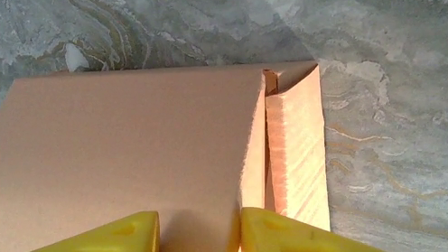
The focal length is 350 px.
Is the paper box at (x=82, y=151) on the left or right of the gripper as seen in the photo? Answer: left
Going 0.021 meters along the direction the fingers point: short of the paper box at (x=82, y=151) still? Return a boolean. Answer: True
